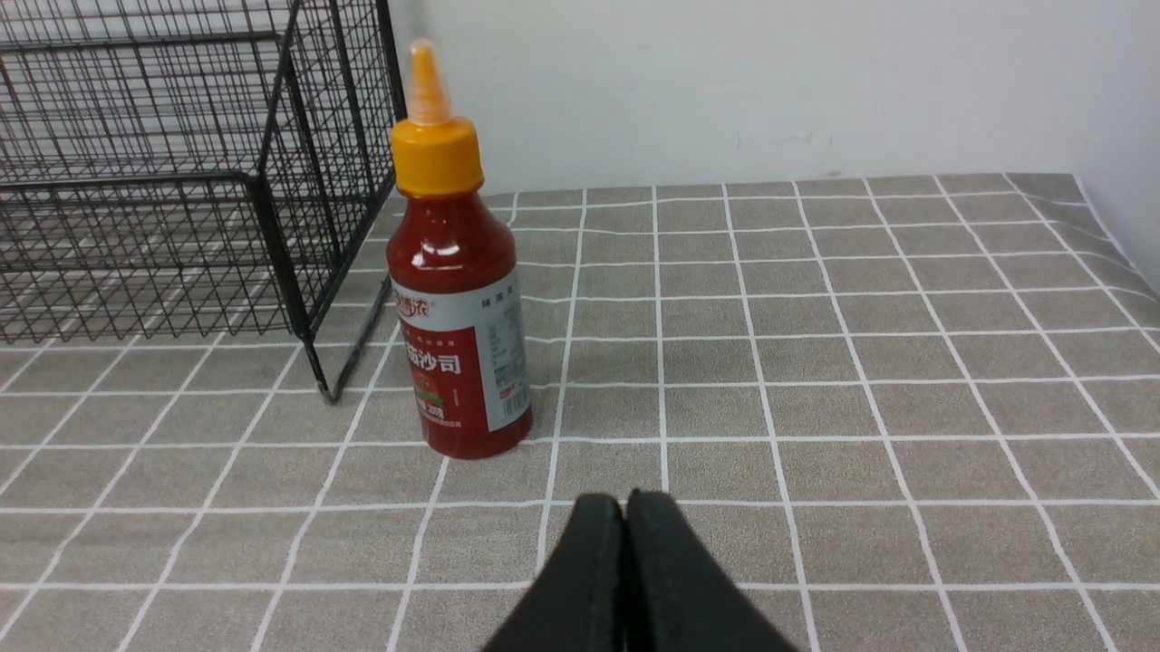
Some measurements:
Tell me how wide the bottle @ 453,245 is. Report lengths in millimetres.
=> Somewhere near 49 millimetres.
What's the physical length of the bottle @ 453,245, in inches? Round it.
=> Approximately 7 inches.
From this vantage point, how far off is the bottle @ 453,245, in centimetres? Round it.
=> 31 centimetres, roughly.
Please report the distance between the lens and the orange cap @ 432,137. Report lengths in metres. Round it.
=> Close to 0.29 metres.
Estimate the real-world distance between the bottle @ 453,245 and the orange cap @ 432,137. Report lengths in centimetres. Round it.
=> About 4 centimetres.
